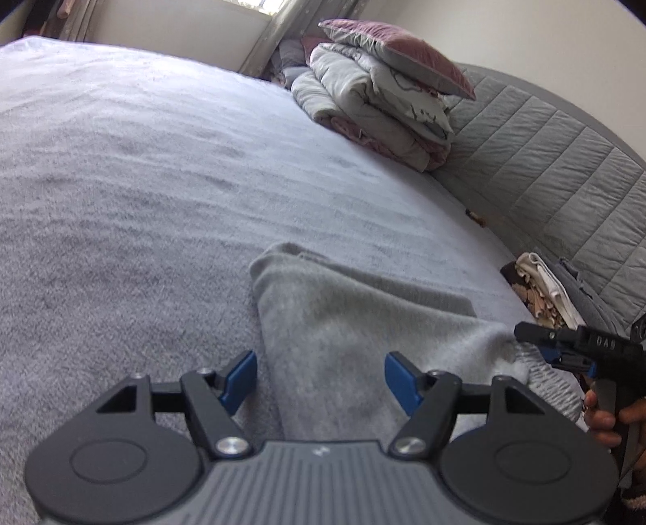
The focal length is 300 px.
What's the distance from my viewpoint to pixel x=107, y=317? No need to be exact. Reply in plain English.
Pixel x=107, y=317 has a depth from the camera of 13 centimetres.
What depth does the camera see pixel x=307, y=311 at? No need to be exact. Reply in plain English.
The depth of pixel x=307, y=311 is 16 centimetres.
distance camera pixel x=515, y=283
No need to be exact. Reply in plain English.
The depth of pixel x=515, y=283 is 57 centimetres.
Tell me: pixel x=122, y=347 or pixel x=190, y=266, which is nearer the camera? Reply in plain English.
When pixel x=122, y=347 and pixel x=190, y=266 are compared by distance to the camera, the closer is pixel x=122, y=347.
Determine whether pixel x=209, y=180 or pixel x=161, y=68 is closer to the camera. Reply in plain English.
From the camera's viewpoint, the closer of pixel x=209, y=180 and pixel x=161, y=68 is pixel x=209, y=180.
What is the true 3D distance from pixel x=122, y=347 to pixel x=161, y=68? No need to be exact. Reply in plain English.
The Euclidean distance from pixel x=122, y=347 to pixel x=161, y=68 measures 101 centimetres.
